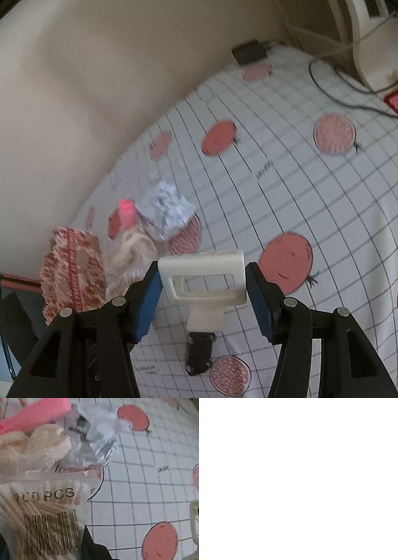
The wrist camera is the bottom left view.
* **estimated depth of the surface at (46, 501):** 0.091 meters
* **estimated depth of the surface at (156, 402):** 0.383 meters
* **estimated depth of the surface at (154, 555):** 0.230 meters
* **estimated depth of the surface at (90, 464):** 0.198 meters
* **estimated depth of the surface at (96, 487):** 0.235 meters
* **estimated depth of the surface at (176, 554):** 0.244 meters
